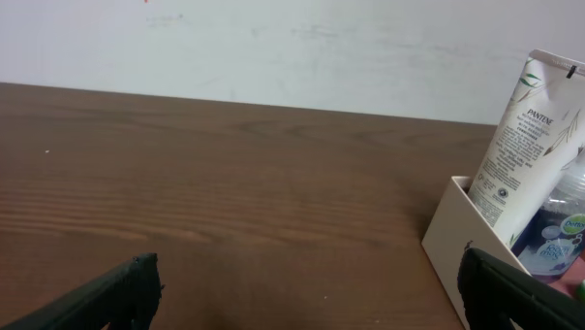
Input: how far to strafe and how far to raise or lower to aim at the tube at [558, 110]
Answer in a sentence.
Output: Move the gripper 17.8 cm to the right and 0.5 cm up.
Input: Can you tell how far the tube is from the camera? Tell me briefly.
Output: Maybe 21.7 cm.
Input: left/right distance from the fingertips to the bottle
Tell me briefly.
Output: Maybe 23.0 cm to the right.
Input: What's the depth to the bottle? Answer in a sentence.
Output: The bottle sits about 26.3 cm away.
